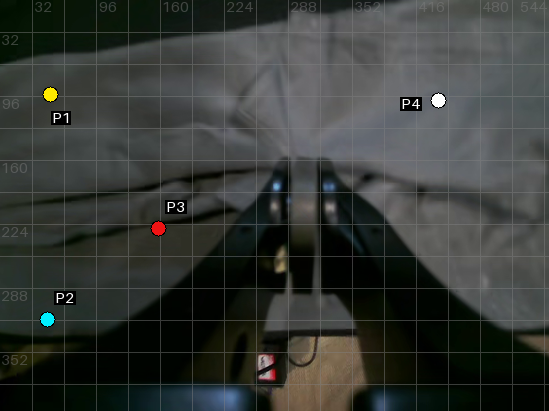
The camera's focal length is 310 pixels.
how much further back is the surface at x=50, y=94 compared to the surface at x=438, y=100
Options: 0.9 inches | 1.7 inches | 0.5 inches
1.7 inches
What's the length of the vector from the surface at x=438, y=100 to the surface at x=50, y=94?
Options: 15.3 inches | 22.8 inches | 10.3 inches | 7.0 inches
10.3 inches
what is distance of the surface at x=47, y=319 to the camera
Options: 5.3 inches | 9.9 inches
9.9 inches
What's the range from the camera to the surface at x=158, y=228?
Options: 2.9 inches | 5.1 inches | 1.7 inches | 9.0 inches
9.0 inches
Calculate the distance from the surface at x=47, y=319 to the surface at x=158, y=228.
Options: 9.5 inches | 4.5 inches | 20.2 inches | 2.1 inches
4.5 inches
